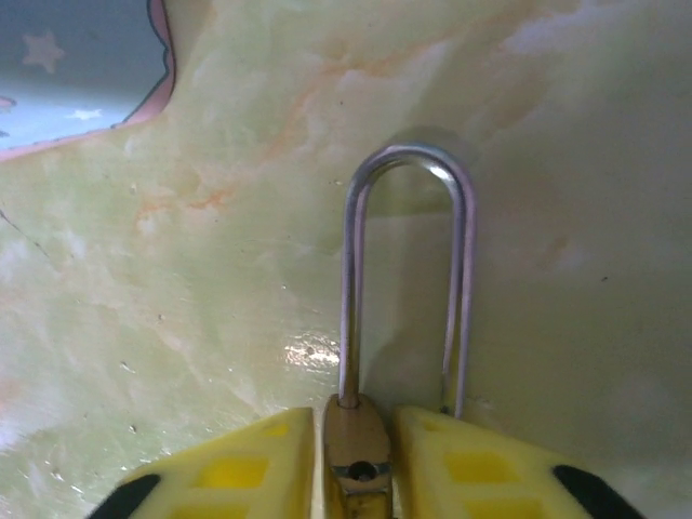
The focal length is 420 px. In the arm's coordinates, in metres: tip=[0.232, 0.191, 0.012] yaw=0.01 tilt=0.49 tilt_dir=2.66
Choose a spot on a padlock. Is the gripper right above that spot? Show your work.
Padlock: at (357, 449)
Where the gripper would land: (356, 425)
Offset right in the image ≈ 0.005 m
Offset up in the image ≈ 0.003 m
Image right, in the arm's axes = (cos(yaw), sin(yaw)) = (cos(0.01), sin(0.01)) = (1.000, 0.010)
Image up, in the arm's axes = (-sin(yaw), cos(yaw)) = (-0.010, 1.000)
Move = offset right · image right + offset up · image up = 0.005 · (1.000, 0.010) + 0.003 · (-0.010, 1.000) = (0.005, 0.003) m
Goal = tip + move = (0.232, 0.191) + (0.005, 0.003) = (0.237, 0.194) m
Length of the move = √(0.005² + 0.003²) = 0.006 m
Lined up (within 0.02 m)? 0.006 < 0.02, so yes
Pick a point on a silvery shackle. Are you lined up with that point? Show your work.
Silvery shackle: at (348, 281)
Where the gripper would land: (356, 425)
Offset right in the image ≈ -0.002 m
Offset up in the image ≈ 0.032 m
Image right, in the arm's axes = (cos(yaw), sin(yaw)) = (cos(0.01), sin(0.01)) = (1.000, 0.010)
Image up, in the arm's axes = (-sin(yaw), cos(yaw)) = (-0.010, 1.000)
Move = offset right · image right + offset up · image up = -0.002 · (1.000, 0.010) + 0.032 · (-0.010, 1.000) = (-0.002, 0.032) m
Goal = tip + move = (0.232, 0.191) + (-0.002, 0.032) = (0.230, 0.223) m
Length of the move = √((-0.002)² + 0.032²) = 0.032 m
Lined up (within 0.02 m)? 0.032 ≥ 0.02, so no
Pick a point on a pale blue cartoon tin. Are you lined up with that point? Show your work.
Pale blue cartoon tin: at (65, 65)
Where the gripper would land: (356, 425)
Offset right in the image ≈ -0.047 m
Offset up in the image ≈ 0.075 m
Image right, in the arm's axes = (cos(yaw), sin(yaw)) = (cos(0.01), sin(0.01)) = (1.000, 0.010)
Image up, in the arm's axes = (-sin(yaw), cos(yaw)) = (-0.010, 1.000)
Move = offset right · image right + offset up · image up = -0.047 · (1.000, 0.010) + 0.075 · (-0.010, 1.000) = (-0.048, 0.075) m
Goal = tip + move = (0.232, 0.191) + (-0.048, 0.075) = (0.184, 0.266) m
Length of the move = √((-0.048)² + 0.075²) = 0.089 m
Lined up (within 0.02 m)? 0.089 ≥ 0.02, so no
